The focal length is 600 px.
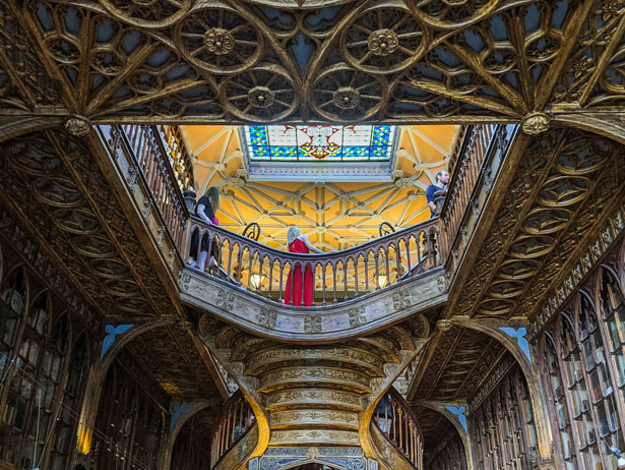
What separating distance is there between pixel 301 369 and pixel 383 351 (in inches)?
48.6

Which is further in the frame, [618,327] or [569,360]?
[569,360]

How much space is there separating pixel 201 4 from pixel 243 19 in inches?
11.5

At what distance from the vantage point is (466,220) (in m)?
6.65

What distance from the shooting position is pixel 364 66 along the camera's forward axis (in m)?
4.23

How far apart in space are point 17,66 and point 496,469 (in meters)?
9.02

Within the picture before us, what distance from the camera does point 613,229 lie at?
5.77 meters

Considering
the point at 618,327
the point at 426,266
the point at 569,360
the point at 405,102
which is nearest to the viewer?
the point at 405,102

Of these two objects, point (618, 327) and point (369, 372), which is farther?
point (369, 372)

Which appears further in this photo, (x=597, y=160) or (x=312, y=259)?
(x=312, y=259)

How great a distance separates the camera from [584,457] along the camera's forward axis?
20.8 feet

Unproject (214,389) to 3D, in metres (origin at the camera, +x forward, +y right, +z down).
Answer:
(11.08, -1.81, 2.86)

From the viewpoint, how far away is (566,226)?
6.04 metres

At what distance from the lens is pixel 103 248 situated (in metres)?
6.62

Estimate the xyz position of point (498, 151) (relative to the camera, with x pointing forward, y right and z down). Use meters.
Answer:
(5.52, 1.71, -0.77)

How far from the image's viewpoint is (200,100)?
4.61 meters

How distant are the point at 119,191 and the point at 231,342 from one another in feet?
12.1

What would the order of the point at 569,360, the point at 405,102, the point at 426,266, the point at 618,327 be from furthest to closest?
the point at 426,266 > the point at 569,360 > the point at 618,327 > the point at 405,102

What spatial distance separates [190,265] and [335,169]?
25.1 ft

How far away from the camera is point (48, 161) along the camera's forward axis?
17.3ft

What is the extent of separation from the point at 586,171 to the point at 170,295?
16.3 feet

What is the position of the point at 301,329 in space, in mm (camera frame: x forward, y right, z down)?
(8309, -156, 1309)

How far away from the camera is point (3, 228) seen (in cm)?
579
